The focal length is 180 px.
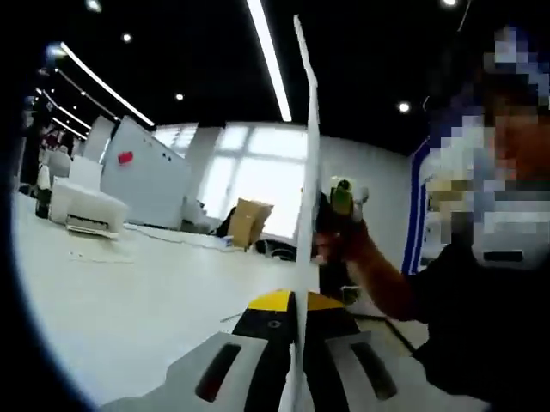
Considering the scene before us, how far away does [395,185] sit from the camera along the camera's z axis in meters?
2.399

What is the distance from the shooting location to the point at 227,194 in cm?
269.3

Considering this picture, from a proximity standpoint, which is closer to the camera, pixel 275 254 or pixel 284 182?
pixel 275 254

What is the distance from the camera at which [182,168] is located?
52.17 inches

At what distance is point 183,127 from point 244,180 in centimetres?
216.8

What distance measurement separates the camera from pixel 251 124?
115.58 inches

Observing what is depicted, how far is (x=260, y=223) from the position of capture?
1.775m

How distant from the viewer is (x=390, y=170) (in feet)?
8.077

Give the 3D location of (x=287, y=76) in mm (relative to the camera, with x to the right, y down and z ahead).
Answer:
(-44, -1852, 2102)

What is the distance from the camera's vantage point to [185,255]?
0.719 meters

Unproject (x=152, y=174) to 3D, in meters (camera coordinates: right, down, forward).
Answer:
(-0.977, -0.228, 0.997)

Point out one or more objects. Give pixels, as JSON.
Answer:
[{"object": "worktop", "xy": [129, 300]}]

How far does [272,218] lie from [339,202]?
2338 mm

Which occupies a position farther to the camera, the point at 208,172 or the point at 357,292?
the point at 208,172

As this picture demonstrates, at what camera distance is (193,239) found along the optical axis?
114.8 cm

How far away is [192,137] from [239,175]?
1516mm

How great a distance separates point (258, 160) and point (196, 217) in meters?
1.272

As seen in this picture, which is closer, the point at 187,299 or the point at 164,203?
the point at 187,299
